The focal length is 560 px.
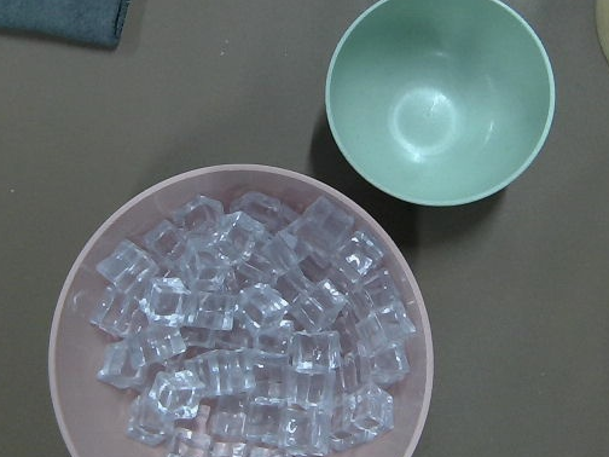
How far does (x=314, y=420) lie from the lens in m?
0.327

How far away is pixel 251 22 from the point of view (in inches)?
15.74

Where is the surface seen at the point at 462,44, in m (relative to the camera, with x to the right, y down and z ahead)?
(0.103, -0.121, 0.359)

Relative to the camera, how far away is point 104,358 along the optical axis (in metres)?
0.332

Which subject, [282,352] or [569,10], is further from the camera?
[569,10]

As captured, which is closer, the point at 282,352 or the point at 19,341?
the point at 282,352

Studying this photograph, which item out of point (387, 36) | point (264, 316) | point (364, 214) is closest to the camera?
point (364, 214)

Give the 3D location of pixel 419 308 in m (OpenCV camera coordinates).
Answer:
(0.058, 0.041, 0.283)

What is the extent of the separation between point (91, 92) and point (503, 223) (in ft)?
1.005

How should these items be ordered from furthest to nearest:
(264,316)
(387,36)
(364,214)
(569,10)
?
(569,10)
(387,36)
(264,316)
(364,214)

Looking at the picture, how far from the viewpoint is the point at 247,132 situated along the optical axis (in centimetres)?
39.5

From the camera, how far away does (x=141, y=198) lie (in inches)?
11.79

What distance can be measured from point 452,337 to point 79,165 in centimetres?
28.8

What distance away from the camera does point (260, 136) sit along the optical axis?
15.50 inches

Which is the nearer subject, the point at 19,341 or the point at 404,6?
the point at 404,6

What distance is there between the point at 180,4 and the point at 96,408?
0.917ft

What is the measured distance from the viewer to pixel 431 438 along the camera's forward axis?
369 mm

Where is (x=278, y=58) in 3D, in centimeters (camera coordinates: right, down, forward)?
(-1.9, -12.1, 39.6)

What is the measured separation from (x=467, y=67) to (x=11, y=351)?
0.370 meters

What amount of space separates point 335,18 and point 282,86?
62 millimetres

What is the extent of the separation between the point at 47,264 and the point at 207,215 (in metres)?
0.152

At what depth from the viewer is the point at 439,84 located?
37.6 centimetres

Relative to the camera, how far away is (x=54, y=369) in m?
0.299
